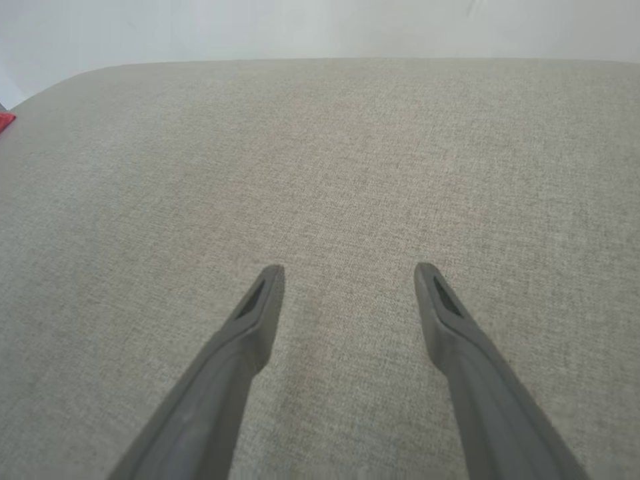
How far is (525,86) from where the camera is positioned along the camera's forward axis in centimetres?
21.2

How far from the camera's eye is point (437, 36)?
0.415 m

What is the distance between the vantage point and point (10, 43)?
810 millimetres

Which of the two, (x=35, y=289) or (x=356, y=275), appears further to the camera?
(x=35, y=289)

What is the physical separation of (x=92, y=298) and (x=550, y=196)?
0.224m

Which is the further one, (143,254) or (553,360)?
(143,254)

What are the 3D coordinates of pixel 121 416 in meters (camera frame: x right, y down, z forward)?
(-0.077, 0.068, 0.128)

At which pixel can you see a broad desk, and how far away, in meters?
(533, 167), 0.154 meters

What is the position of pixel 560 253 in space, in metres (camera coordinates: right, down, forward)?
(0.097, 0.005, 0.120)

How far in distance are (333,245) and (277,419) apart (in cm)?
7.5

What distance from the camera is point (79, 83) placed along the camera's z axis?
420 mm

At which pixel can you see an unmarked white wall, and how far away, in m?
(360, 27), 0.451 m

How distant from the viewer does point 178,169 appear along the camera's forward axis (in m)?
0.220

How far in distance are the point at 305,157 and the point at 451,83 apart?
0.125 meters

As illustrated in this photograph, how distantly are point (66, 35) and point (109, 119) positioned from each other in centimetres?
60.4

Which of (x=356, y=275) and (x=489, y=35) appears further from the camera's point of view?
(x=489, y=35)

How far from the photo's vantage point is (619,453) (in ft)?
0.254

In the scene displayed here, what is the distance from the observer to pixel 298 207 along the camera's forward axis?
172mm

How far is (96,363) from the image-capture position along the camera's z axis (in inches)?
5.72
